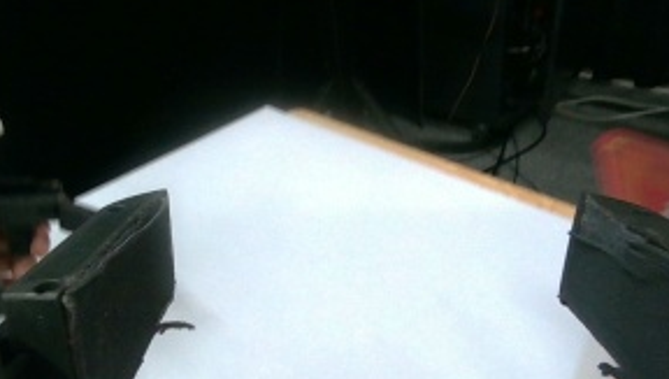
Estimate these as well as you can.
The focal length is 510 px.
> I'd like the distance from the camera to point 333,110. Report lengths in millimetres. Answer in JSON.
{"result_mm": 1776}
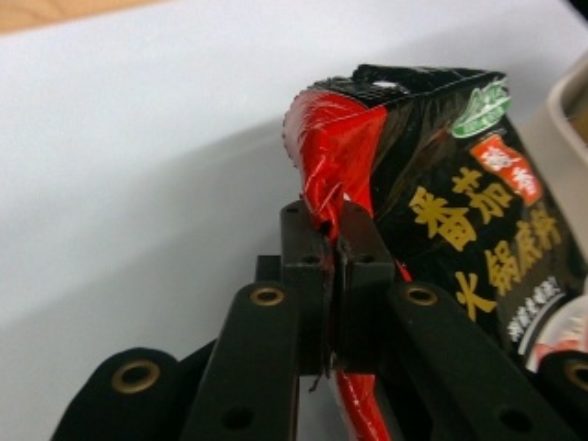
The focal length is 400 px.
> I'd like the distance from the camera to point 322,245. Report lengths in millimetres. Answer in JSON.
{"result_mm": 89}
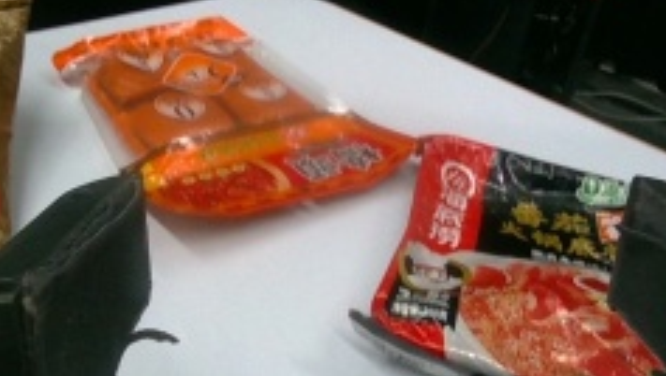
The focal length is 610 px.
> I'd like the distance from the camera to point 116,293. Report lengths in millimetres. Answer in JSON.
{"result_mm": 83}
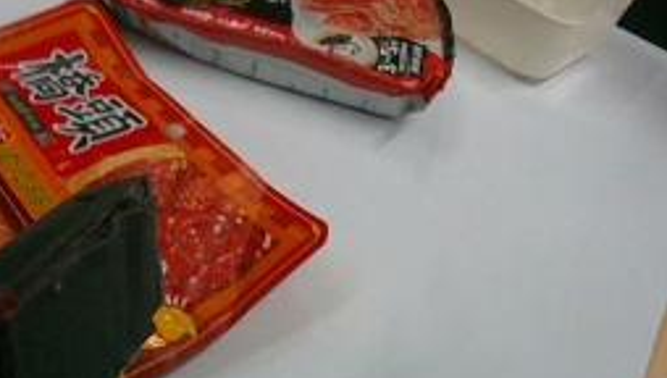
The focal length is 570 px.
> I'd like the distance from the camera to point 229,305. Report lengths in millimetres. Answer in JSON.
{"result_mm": 193}
